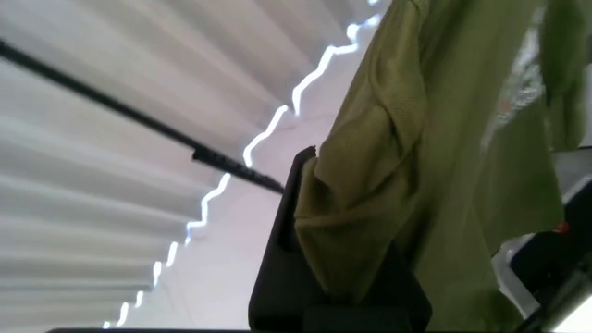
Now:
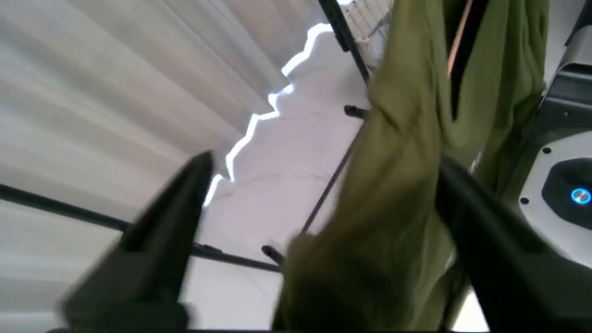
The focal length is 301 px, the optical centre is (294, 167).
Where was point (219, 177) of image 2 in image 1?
[285, 108]
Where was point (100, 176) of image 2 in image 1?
[175, 91]
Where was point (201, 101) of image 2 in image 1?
[277, 25]
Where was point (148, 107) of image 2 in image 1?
[224, 26]
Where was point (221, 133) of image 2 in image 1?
[293, 63]
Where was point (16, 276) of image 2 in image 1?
[105, 170]
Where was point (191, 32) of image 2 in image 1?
out of view
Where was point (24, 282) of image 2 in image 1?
[111, 177]
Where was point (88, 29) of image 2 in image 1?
out of view
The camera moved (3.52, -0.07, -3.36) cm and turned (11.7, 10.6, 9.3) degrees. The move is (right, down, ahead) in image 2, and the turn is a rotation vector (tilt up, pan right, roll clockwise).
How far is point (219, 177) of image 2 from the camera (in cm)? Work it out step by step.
Same point in image 1: (285, 108)
Lens distortion: small
Corrected for the turn = (285, 108) rotated by (-11.7, -10.6, -9.3) degrees = (224, 176)
Disparity in x = 224 - 219 = 5 px, too small to triangulate
Depth by eye ~ 157.2 cm
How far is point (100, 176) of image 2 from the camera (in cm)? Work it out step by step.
Same point in image 1: (175, 91)
Lens distortion: small
Corrected for the turn = (175, 91) rotated by (-11.7, -10.6, -9.3) degrees = (102, 176)
Disparity in x = 102 - 100 = 2 px, too small to triangulate
Depth by eye ~ 116.4 cm
